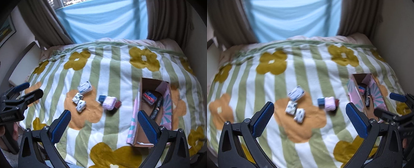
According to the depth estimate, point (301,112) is forty centimetres from the camera.
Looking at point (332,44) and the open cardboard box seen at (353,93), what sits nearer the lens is the open cardboard box seen at (353,93).
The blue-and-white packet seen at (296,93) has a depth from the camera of forty-five centimetres.
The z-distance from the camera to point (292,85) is fifty centimetres.
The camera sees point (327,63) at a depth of fifty-six centimetres.
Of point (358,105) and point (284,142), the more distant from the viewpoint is point (358,105).
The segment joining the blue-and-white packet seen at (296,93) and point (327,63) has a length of twenty-nine centimetres.
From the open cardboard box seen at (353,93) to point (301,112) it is twenty-nine centimetres.
